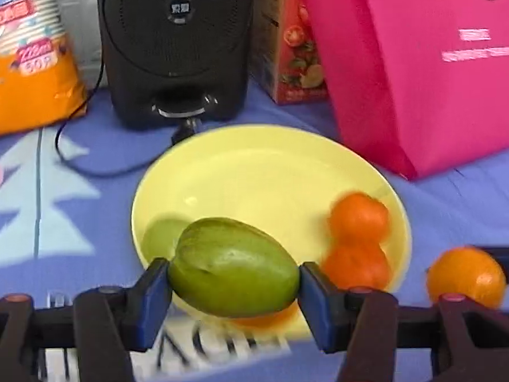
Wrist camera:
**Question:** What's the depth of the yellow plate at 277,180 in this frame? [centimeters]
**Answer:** 32.5 cm

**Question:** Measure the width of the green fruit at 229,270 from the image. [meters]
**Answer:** 0.043 m

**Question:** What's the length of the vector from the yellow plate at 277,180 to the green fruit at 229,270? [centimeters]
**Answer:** 19.5 cm

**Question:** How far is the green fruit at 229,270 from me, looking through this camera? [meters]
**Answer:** 0.135 m

